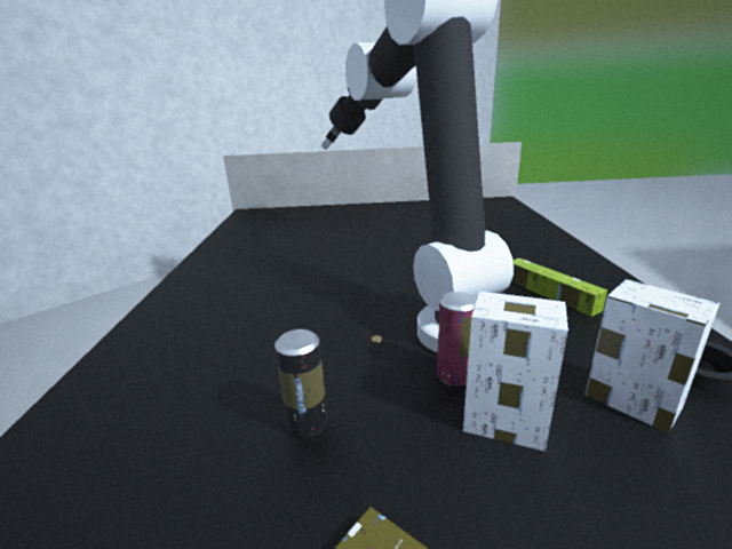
The estimated depth of the can at pixel (454, 336) from the camera is 56.4 cm.
The distance between the lens and the box at pixel (649, 351) is 49.3 cm.
Between the spot at pixel (577, 363) and the spot at pixel (81, 509), the lens is nearest to the spot at pixel (81, 509).
Measured from the camera, the spot at pixel (70, 404) is 60.2 cm away.
The depth of the spot at pixel (559, 357) is 43.4 cm.
The depth gap between the spot at pixel (531, 335) and the farther spot at pixel (279, 398) is 15.8 cm.
